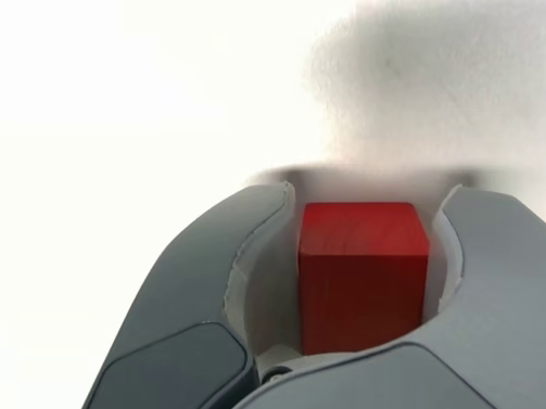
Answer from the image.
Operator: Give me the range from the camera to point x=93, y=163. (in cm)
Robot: 16.7 cm
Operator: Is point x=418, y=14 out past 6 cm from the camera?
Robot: Yes
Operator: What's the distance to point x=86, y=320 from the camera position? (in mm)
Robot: 202 mm
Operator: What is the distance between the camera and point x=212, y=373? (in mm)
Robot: 68 mm
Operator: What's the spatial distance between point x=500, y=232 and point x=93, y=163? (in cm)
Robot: 14.4 cm
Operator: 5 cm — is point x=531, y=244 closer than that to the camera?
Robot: No
